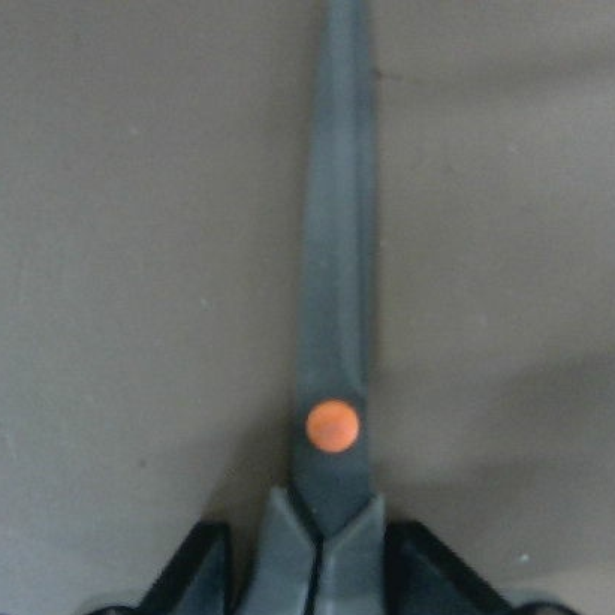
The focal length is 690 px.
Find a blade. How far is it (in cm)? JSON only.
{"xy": [329, 482], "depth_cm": 14.1}
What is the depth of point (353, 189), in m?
0.13
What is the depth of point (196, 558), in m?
0.13
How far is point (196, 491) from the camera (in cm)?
14.5
